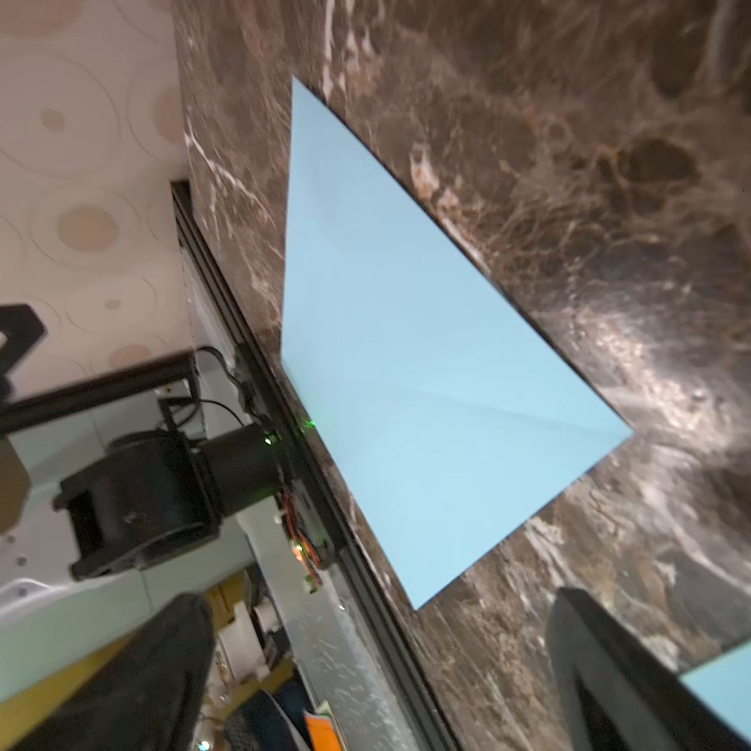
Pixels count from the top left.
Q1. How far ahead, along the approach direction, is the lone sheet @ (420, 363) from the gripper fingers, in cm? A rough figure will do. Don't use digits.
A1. nine centimetres

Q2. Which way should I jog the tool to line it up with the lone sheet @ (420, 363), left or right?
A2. right

